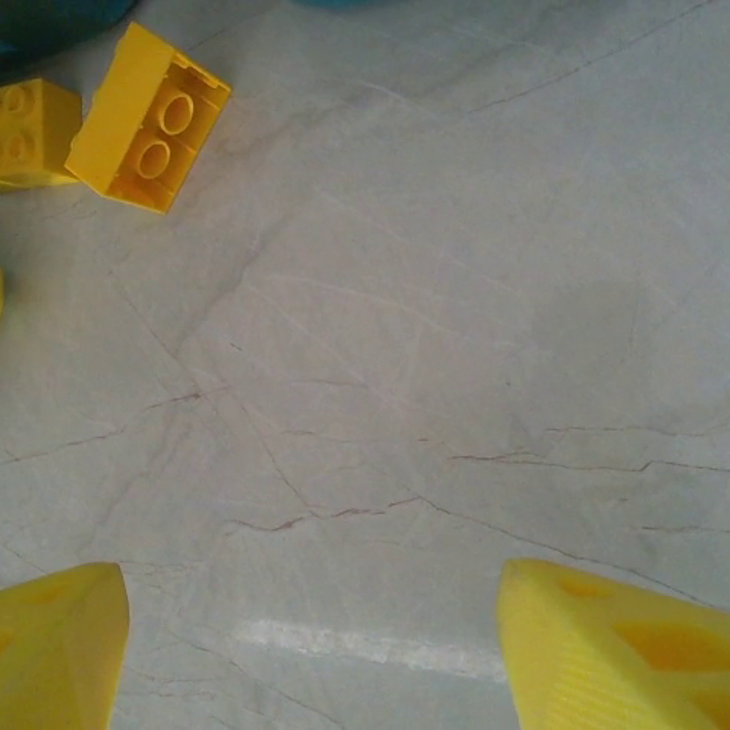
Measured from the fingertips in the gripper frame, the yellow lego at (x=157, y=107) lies 0.05m to the left, 0.06m up and 0.13m forward.
